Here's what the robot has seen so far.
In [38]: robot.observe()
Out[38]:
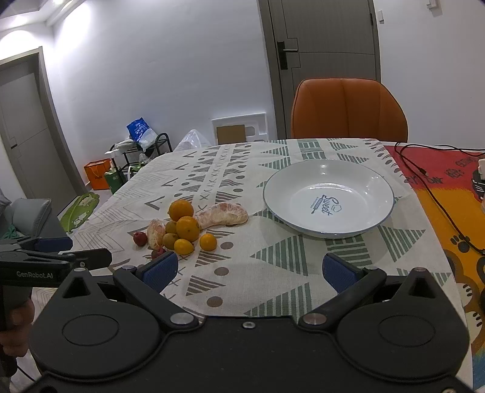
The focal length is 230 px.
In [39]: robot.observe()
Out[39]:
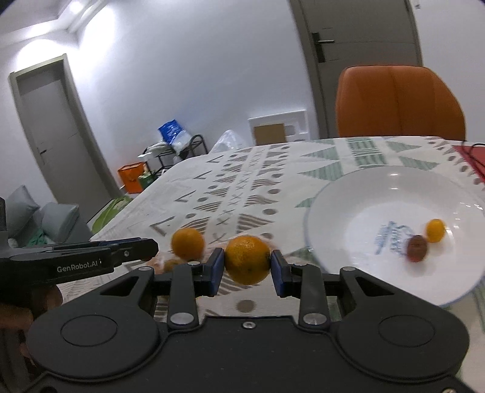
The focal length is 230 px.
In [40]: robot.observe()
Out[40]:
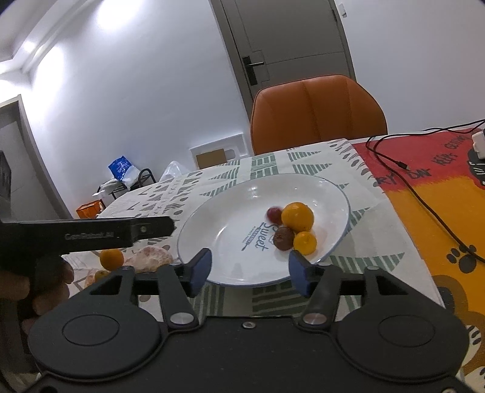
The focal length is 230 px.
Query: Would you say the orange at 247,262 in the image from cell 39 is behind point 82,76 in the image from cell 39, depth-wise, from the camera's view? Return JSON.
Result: {"result": false}
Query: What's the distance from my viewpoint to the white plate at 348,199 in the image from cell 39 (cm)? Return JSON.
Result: {"result_cm": 25}
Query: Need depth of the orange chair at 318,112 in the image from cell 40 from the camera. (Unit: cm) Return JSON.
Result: {"result_cm": 73}
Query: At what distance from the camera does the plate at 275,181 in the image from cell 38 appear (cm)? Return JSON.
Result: {"result_cm": 38}
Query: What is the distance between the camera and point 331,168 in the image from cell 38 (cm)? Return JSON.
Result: {"result_cm": 40}
